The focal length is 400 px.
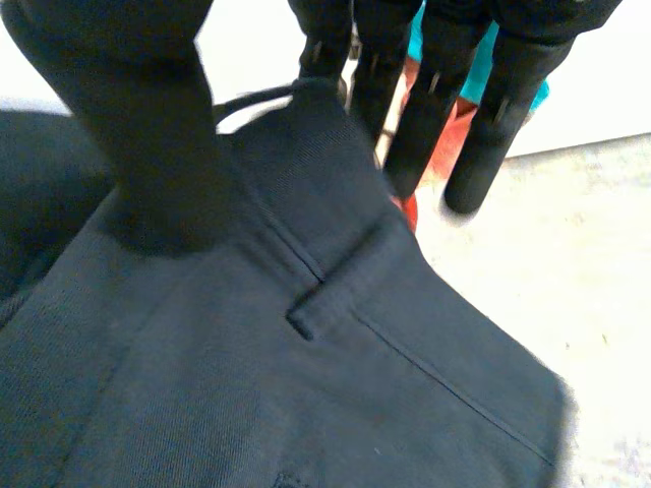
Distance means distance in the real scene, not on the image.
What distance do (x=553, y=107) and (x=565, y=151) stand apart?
9.6cm

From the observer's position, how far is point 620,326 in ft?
1.930

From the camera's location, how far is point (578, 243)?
0.686 metres

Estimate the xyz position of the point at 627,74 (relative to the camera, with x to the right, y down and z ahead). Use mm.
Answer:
(553, -301, 720)

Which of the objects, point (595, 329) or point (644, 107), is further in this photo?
point (644, 107)

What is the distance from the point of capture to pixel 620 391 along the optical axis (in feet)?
1.788

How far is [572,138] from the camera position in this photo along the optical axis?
2.561 ft

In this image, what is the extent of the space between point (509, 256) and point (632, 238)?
188mm

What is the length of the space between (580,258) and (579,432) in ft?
0.913

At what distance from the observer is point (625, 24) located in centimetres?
68.5

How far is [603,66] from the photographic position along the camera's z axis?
2.386 ft

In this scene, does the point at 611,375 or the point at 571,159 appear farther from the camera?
the point at 571,159

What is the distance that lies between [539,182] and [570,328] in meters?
0.308

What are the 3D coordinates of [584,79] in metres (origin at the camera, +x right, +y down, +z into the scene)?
(0.490, -0.301, 0.741)

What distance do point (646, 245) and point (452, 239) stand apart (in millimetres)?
308

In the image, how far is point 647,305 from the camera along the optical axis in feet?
1.932

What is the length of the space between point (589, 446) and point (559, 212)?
39.3cm

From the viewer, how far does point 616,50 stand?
0.713 m

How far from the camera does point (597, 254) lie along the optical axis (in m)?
0.661

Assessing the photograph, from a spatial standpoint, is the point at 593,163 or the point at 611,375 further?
the point at 593,163

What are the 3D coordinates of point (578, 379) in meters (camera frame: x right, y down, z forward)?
(0.371, 0.201, 0.574)
